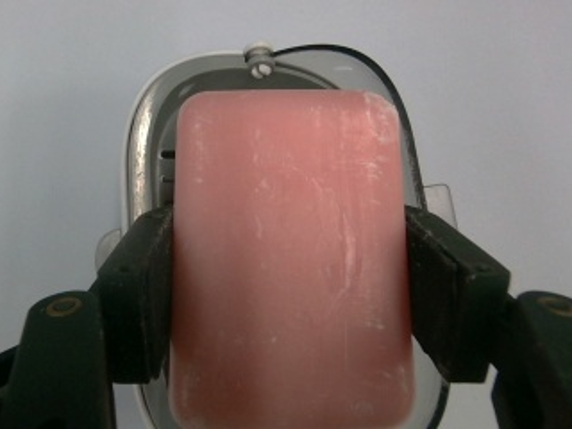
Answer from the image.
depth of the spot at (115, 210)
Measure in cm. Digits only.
15.4
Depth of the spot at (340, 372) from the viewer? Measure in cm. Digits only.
8.0
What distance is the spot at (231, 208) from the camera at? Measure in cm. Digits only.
8.1
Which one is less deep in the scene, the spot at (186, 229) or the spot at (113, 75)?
spot at (186, 229)
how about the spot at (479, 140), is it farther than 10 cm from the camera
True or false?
True.
